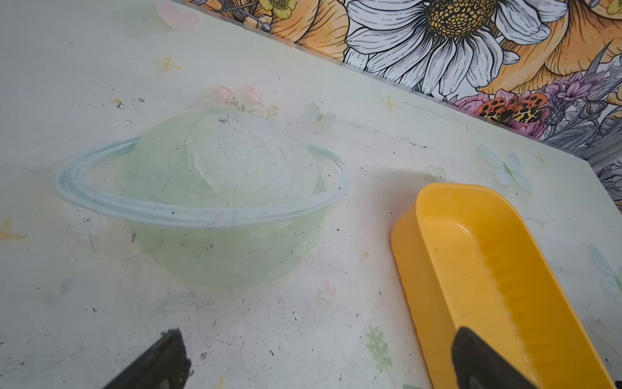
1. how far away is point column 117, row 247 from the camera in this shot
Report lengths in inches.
8.8 inches
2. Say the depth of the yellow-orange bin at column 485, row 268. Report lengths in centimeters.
34.5 centimeters
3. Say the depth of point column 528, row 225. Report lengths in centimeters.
43.4 centimeters
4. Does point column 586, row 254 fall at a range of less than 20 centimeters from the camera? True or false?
false
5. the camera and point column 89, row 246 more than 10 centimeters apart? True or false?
true
